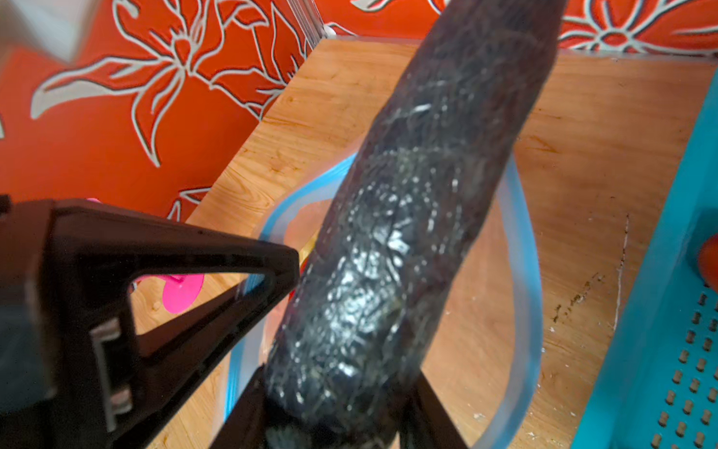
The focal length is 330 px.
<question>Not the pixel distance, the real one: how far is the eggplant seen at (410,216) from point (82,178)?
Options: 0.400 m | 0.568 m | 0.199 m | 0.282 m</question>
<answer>0.568 m</answer>
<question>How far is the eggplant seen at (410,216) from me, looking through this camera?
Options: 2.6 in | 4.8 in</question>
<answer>2.6 in</answer>
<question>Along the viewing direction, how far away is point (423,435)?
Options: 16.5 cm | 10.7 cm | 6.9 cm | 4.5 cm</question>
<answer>6.9 cm</answer>
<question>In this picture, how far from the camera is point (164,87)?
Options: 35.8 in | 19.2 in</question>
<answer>19.2 in</answer>
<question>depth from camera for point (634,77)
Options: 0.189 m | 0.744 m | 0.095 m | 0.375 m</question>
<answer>0.375 m</answer>
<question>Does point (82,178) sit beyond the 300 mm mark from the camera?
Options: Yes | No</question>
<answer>Yes</answer>
